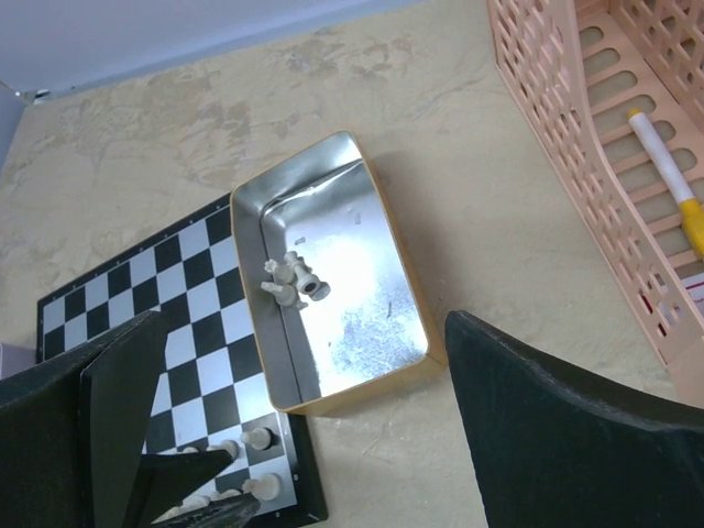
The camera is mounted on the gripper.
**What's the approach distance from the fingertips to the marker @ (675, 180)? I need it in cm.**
Close to 13.6 cm.

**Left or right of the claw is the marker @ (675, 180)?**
right

